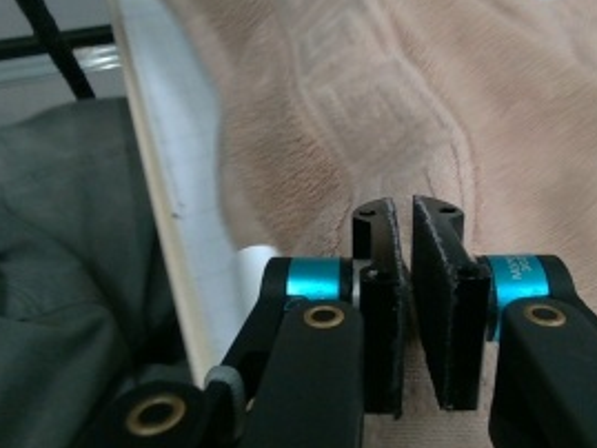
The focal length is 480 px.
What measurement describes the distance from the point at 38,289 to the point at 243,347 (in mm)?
303

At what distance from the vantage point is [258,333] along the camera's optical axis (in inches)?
3.08

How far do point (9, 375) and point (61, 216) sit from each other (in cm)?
12.3

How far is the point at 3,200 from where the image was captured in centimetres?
37.0

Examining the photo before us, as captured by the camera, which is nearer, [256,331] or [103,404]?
[256,331]

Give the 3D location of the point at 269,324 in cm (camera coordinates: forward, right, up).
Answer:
(8.0, -0.4, -1.7)

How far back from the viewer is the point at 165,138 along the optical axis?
28.3 centimetres

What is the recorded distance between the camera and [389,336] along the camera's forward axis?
0.270ft

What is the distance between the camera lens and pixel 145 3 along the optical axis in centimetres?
33.4

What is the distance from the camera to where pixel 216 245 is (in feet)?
0.798

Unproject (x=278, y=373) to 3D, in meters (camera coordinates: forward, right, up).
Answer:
(0.061, -0.002, -0.019)

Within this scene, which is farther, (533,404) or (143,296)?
(143,296)

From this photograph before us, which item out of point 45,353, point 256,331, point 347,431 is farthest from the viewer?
point 45,353

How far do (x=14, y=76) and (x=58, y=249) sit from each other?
120.8 centimetres

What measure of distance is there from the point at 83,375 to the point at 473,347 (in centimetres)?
28.6

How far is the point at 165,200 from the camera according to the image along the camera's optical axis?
0.261 meters

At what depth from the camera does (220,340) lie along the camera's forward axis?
0.215 m

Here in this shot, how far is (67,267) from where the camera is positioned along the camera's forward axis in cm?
34.6

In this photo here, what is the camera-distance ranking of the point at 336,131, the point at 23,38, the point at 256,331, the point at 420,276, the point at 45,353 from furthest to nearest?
the point at 23,38, the point at 45,353, the point at 336,131, the point at 420,276, the point at 256,331

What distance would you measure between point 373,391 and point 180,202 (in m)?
0.194

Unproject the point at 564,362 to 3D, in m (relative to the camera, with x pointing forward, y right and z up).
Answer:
(0.058, 0.034, -0.018)

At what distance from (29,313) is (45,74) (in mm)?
1244
